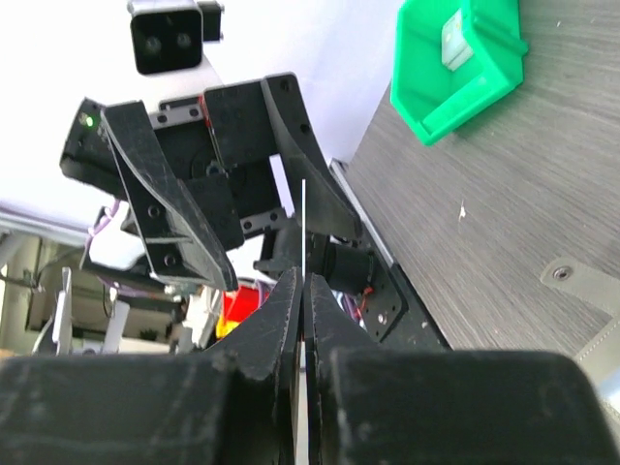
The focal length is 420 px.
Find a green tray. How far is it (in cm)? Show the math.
Location: (426, 107)
Opposite edges: (393, 72), (522, 72)
Apparent size = 522 - 393 = 129 px
Actual size ≈ 13.7 cm
Distance from the camera = focal length · actual size / apparent size = 420 · 13.7 / 129 = 44.6 cm
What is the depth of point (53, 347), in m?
0.632
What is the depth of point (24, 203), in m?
0.742
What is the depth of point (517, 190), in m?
0.367
